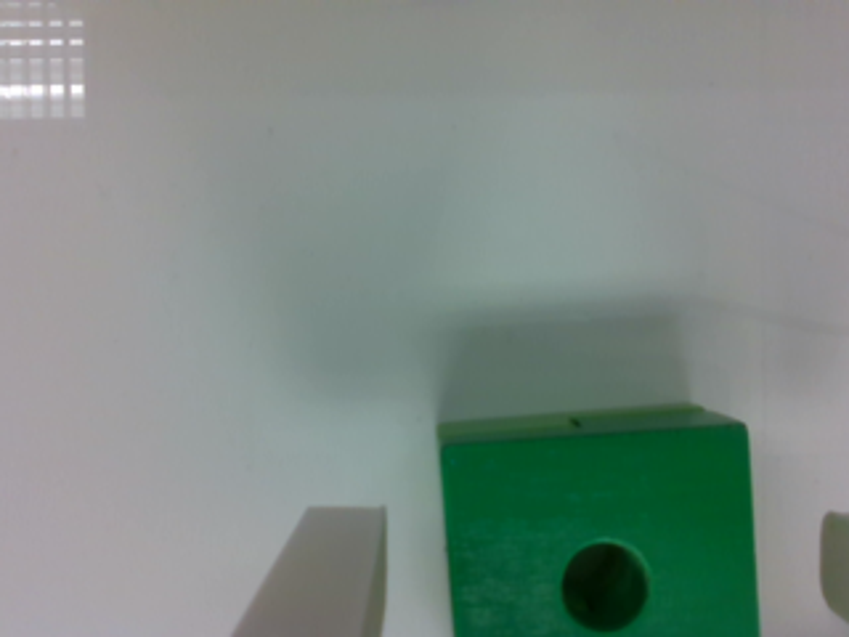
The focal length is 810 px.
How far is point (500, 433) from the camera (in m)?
0.17
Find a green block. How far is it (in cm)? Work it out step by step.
Position in the image: (606, 521)
Opposite edges: (448, 535), (752, 519)
Size in pixels = sqrt((752 - 448)^2 + (535 - 519)^2) = 304 px
Physical size ≈ 5.9 cm
Distance = focal length * physical size / size in pixels = 810 * 5.9 / 304 = 15.7 cm
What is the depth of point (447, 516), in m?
0.16
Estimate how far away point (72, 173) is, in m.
0.18
